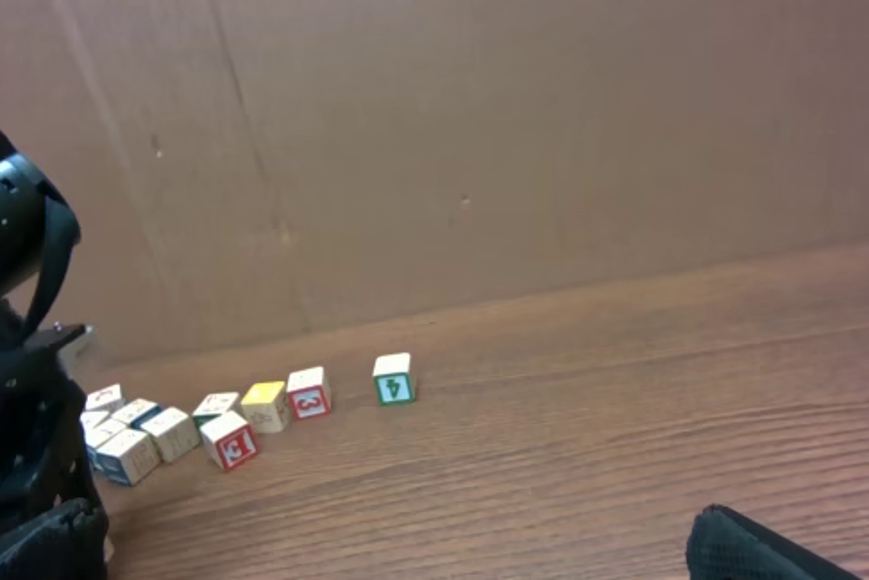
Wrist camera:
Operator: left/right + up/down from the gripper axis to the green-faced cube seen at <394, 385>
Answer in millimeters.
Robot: The sideways and vertical offset from the gripper's axis to the green-faced cube seen at <394, 385> is 17 millimeters to the left and 176 millimeters down.
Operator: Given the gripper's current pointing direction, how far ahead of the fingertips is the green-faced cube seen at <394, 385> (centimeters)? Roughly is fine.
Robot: Roughly 34 centimeters.
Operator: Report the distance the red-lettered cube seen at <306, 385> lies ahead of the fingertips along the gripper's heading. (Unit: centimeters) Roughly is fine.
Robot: About 34 centimeters along the axis.
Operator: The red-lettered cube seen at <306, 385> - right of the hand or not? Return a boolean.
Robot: False
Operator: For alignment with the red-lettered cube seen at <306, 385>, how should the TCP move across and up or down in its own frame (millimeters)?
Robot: The gripper should go 89 millimeters to the left and 178 millimeters down.
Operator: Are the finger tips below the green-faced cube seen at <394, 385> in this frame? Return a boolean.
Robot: True.
